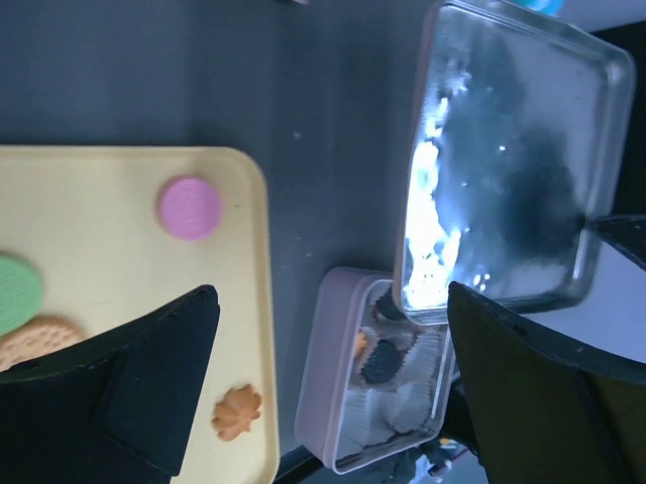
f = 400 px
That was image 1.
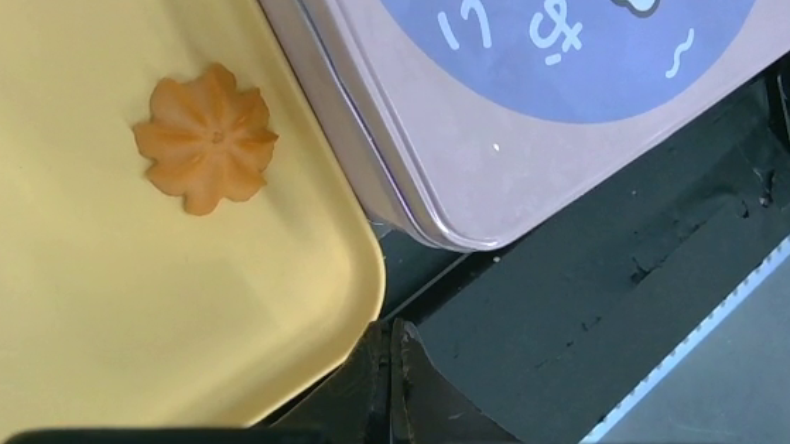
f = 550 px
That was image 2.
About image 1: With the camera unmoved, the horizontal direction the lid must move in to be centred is left.
